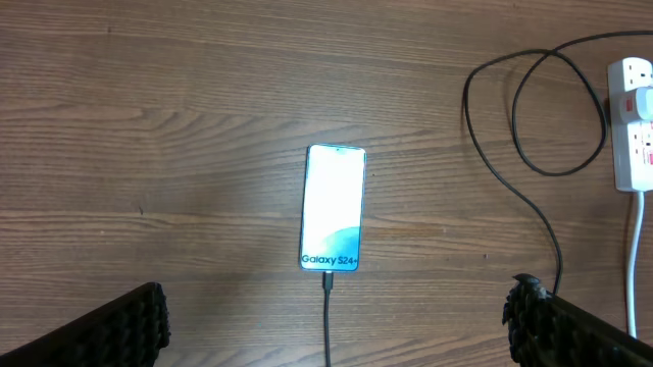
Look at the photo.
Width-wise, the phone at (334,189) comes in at 7.5 centimeters.
